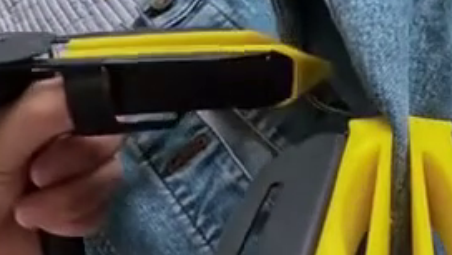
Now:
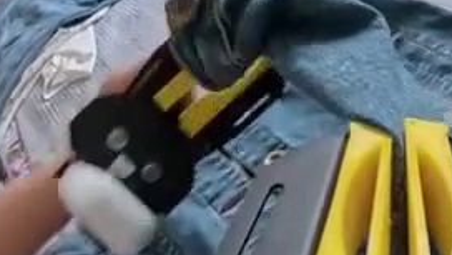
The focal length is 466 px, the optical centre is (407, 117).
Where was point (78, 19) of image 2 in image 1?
out of view
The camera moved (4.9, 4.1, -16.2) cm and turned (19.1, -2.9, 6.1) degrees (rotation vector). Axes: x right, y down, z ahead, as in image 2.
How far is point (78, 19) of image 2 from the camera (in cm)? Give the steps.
Match in image 1: out of view, so can't triangulate
Depth by eye ≈ 72.4 cm
